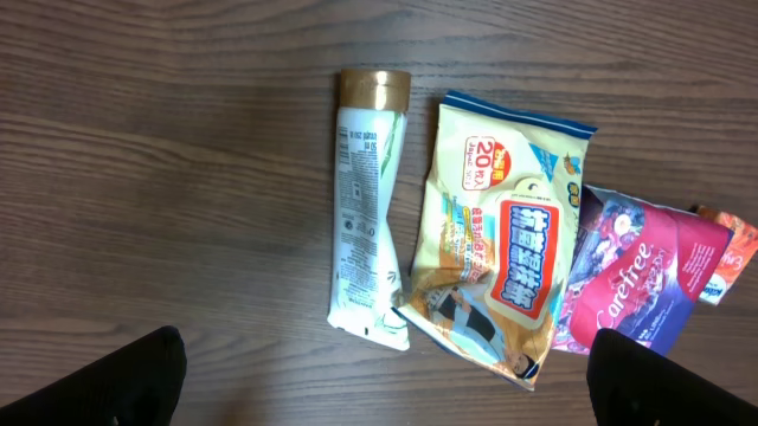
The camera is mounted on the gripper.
Would packing the yellow packet @ x=503, y=182 away shrink the tally of items right of the gripper in the camera's view? -> yes
With a barrier placed midway between the shiny gold cap @ x=374, y=89 and the yellow packet @ x=503, y=182, which side of it in the image, left or right, would the arm reach to grab the shiny gold cap @ x=374, y=89? -> left
